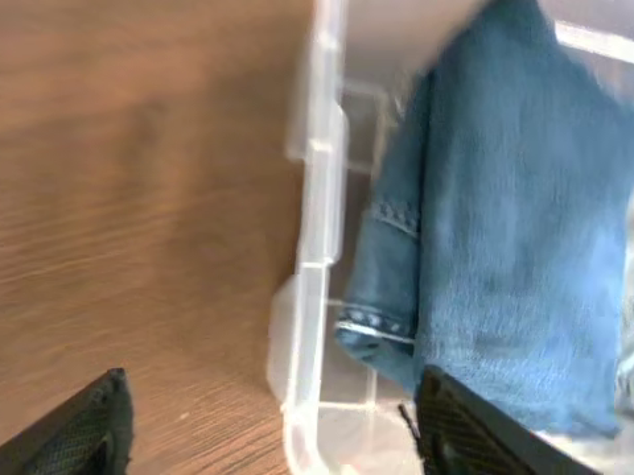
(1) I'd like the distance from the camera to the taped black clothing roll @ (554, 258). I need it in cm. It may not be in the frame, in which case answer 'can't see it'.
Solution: can't see it
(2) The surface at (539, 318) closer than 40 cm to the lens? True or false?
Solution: True
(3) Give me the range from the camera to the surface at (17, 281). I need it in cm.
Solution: 24.2 cm
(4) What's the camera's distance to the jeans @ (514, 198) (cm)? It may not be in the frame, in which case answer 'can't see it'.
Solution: 22.8 cm
